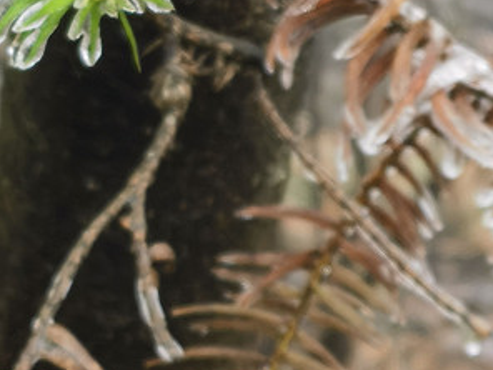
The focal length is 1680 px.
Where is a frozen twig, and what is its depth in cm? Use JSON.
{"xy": [135, 222], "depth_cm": 34.8}
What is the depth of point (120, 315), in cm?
44.0
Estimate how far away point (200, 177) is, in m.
0.419
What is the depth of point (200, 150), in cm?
41.4
